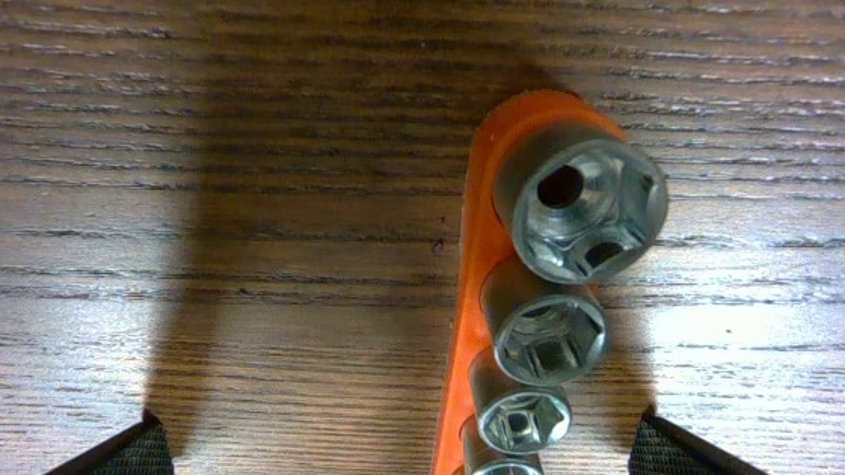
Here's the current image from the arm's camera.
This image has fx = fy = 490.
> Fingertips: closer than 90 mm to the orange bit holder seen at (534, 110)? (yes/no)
Yes
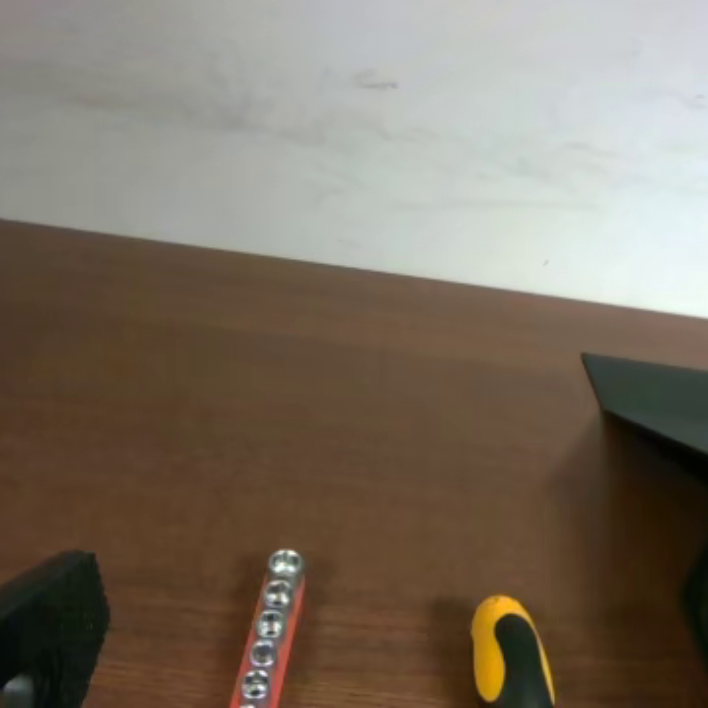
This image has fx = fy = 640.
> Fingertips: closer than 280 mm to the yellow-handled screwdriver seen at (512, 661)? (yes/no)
Yes
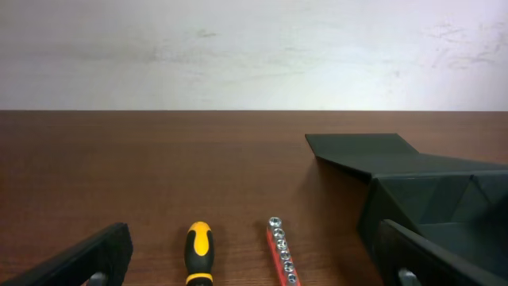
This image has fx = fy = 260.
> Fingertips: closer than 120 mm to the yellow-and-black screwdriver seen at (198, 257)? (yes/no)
No
